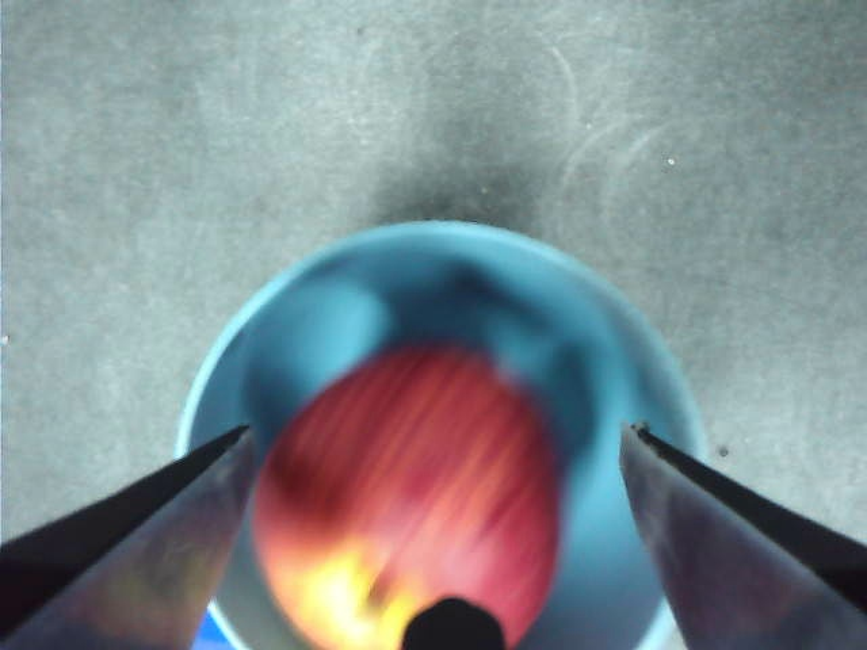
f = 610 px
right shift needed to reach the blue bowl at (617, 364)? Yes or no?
yes
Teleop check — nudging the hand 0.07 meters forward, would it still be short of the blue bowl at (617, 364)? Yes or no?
no
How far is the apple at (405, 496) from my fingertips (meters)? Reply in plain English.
Straight-line range from the fingertips to the apple at (405, 496): 0.014 meters.
